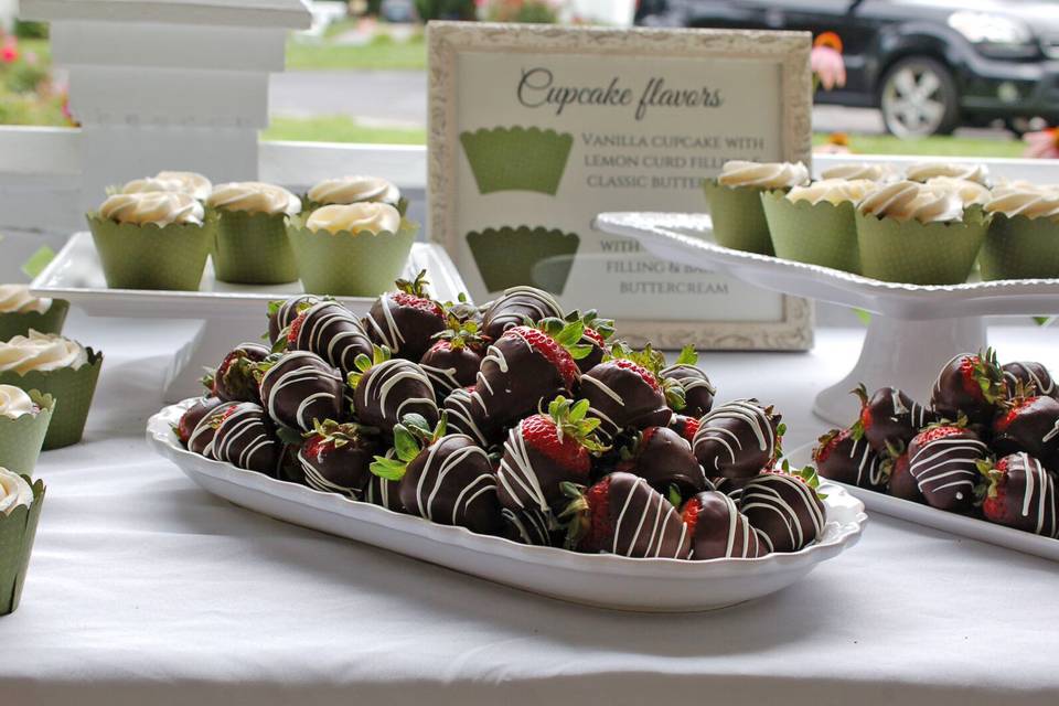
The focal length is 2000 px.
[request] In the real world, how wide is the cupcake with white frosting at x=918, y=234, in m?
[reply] 0.08
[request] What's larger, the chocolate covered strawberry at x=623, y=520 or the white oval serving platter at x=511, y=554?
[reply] white oval serving platter
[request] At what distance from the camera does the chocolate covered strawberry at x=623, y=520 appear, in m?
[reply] 0.95
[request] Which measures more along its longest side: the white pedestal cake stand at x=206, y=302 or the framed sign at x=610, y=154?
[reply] framed sign
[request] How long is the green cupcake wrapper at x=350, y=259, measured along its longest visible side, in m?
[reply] 0.07
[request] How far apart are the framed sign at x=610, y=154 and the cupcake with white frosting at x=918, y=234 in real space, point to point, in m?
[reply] 0.37
